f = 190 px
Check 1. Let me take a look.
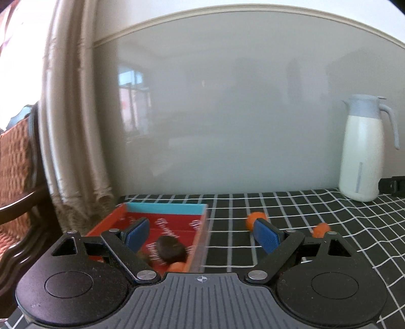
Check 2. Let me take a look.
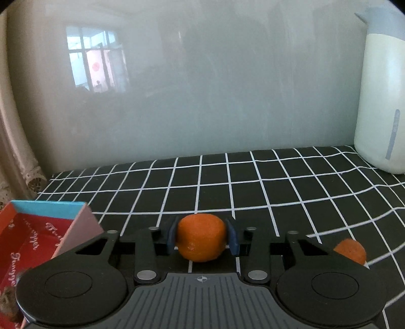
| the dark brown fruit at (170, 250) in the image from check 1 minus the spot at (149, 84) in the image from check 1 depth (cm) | -23.1 |
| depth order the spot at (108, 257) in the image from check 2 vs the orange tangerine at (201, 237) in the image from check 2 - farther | orange tangerine at (201, 237) in the image from check 2 |
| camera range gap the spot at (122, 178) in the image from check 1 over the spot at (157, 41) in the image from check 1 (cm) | 13.6 |
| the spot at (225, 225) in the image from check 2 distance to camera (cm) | 12.6 |
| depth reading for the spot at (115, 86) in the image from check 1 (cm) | 50.2 |
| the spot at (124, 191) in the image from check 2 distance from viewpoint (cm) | 25.3 |
